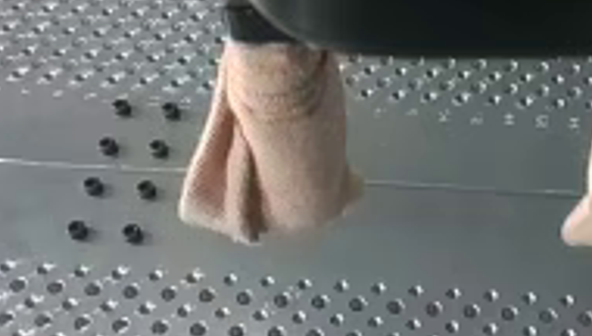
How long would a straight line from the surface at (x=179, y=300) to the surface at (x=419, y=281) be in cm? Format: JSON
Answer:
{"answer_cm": 12.6}
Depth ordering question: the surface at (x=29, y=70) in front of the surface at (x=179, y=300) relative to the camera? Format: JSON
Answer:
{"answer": false}
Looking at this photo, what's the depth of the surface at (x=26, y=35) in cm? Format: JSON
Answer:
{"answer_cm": 64.5}
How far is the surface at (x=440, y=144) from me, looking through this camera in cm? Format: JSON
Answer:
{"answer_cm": 55.7}
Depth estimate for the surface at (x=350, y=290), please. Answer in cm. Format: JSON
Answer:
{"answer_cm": 50.3}
